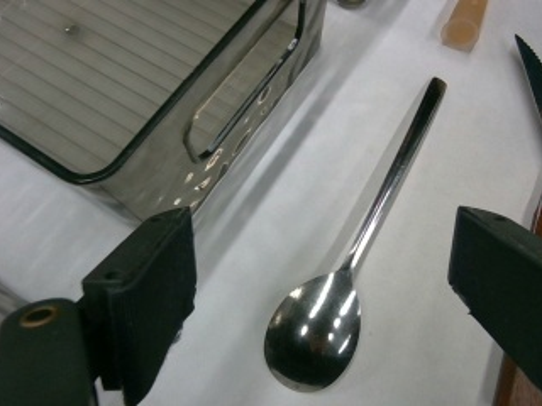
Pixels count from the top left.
Q1. Estimate how far from the lens the steel spoon at pixel x=342, y=279 is.
A1. About 0.170m.

Q2. how far the steel spoon at pixel x=342, y=279 from the spot at pixel x=519, y=235
A2. About 0.101m.

Q3. Is distance camera to the spot at pixel x=519, y=235 smaller than 0.14m?
A3. Yes.

Q4. I'd like the distance from the camera to the spot at pixel x=209, y=251.
A4. About 0.177m.

